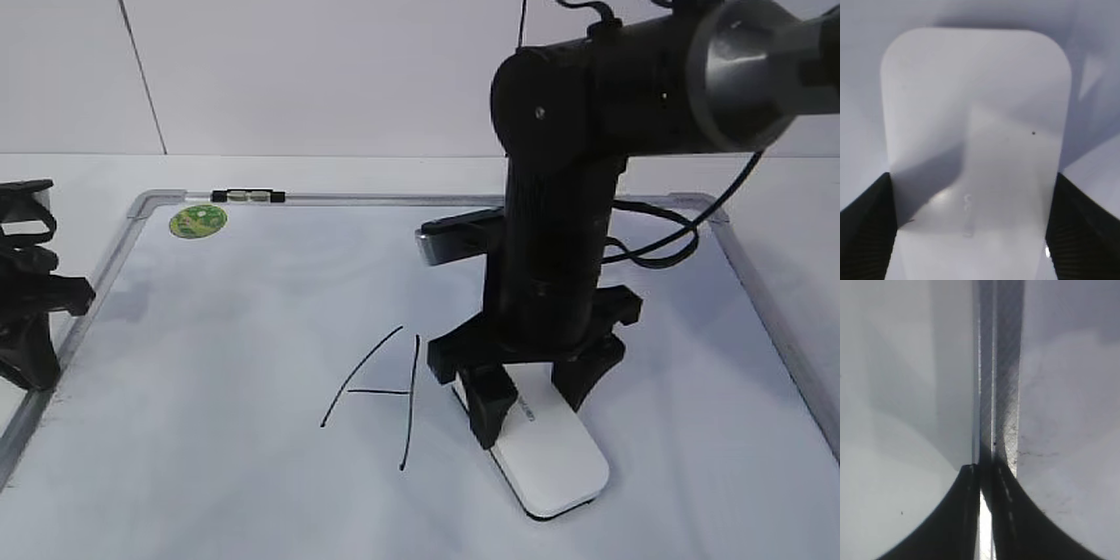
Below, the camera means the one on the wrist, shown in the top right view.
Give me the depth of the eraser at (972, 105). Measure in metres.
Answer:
0.099
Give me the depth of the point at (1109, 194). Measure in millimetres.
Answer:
154
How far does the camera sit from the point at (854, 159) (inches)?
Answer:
5.9
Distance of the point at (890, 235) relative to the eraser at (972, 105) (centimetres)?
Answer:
5.5
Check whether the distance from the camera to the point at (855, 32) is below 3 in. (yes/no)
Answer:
no
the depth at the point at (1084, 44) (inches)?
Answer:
4.6
